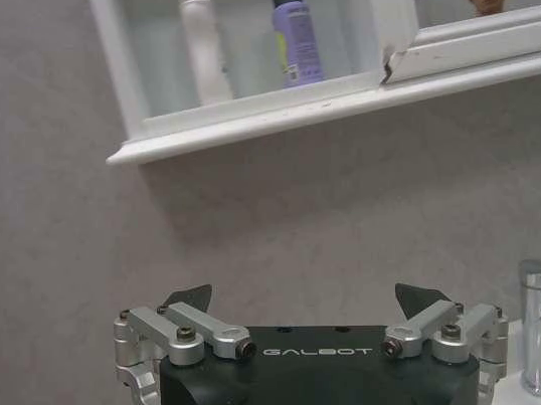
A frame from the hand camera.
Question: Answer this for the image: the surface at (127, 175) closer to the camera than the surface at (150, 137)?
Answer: No

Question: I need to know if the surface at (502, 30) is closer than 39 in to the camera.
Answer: Yes

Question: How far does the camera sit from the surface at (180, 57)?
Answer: About 19.5 in

